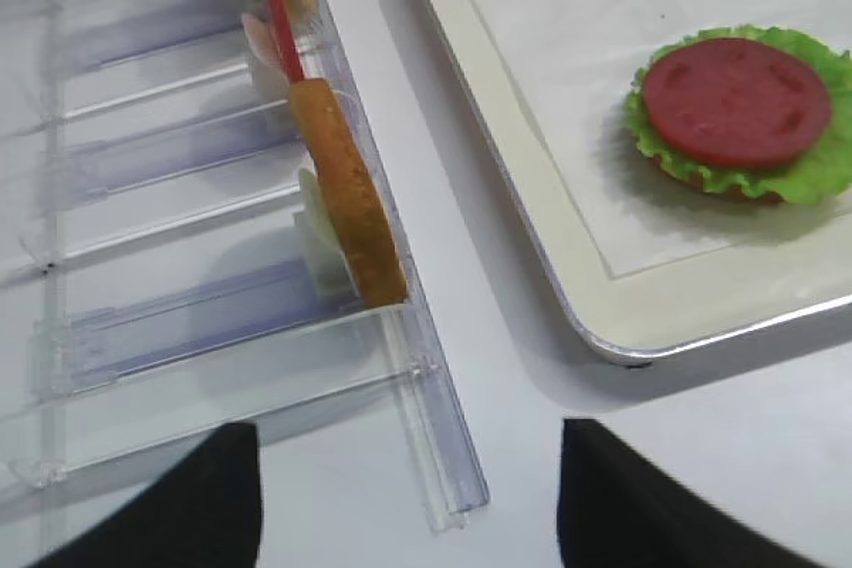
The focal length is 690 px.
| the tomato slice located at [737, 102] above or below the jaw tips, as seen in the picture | above |
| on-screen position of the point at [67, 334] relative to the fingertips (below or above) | above |
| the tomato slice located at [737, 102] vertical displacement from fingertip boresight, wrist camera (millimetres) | 40 up |
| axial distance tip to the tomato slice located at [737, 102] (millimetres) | 233 |
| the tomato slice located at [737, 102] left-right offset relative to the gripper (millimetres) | 155 right |
